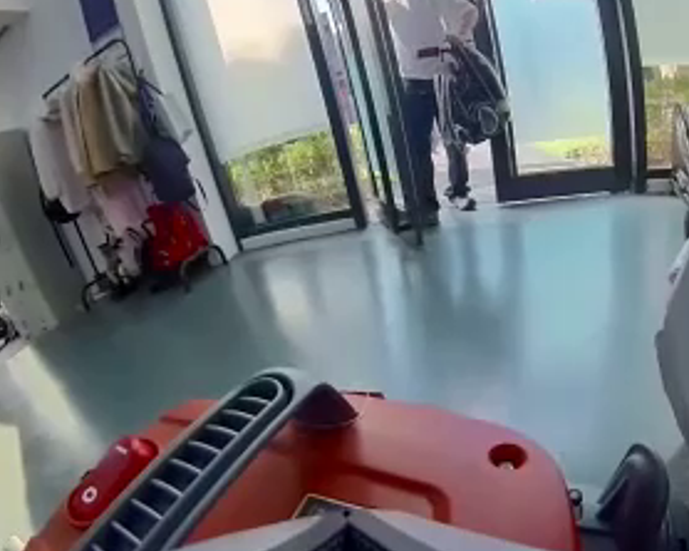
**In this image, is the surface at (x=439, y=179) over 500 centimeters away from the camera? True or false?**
False.

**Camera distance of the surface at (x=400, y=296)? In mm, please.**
1310

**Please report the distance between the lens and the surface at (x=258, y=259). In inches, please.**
93.4

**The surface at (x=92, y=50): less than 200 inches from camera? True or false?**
True.

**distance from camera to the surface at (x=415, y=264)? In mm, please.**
1587

